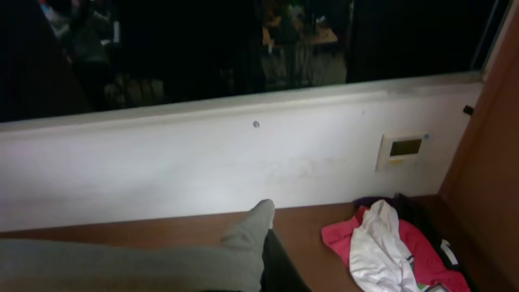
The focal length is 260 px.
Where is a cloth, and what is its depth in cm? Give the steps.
Position in the image: (381, 256)
Edges: (349, 255), (404, 245)
Size in pixels = sqrt((404 - 349)^2 + (255 - 245)^2) = 56 px
Actual size ≈ 14.7 cm
Distance = focal length * actual size / size in pixels = 260 * 14.7 / 56 = 68.2 cm
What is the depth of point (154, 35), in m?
0.618
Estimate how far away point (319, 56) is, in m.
0.658
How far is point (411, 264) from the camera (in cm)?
65.5
